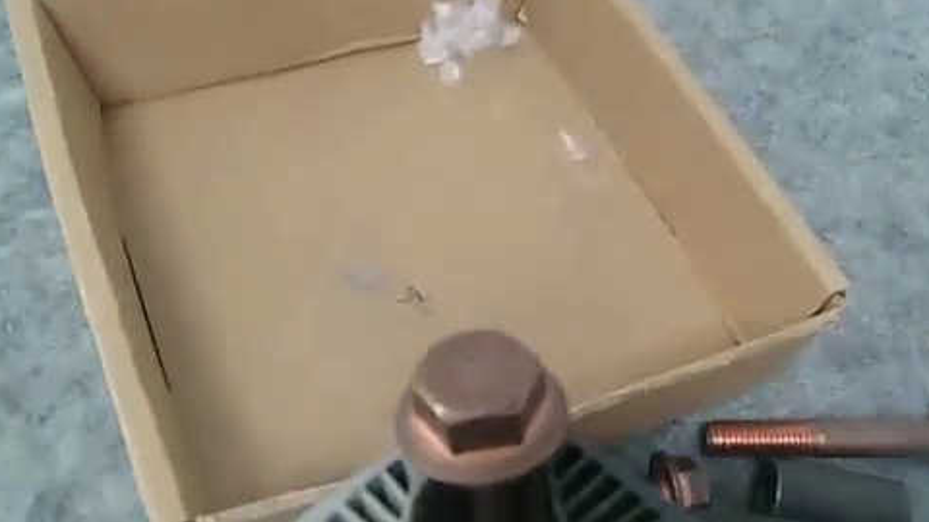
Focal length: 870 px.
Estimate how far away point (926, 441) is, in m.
0.224
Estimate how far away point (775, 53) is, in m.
0.307
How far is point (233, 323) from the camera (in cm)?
22.1
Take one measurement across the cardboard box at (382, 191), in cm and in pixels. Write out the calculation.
Physical size ≈ 15.6 cm
Edges: (83, 299), (693, 80)
Size in the image = sqrt((693 - 83)^2 + (299 - 80)^2) = 648 px
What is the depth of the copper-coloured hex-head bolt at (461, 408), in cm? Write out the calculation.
Physical size ≈ 2.1 cm
Edges: (399, 408), (566, 408)
Size in the image = 566 - 399 = 167 px
Depth = focal length * physical size / size in the image = 870 * 2.1 / 167 = 10.9 cm
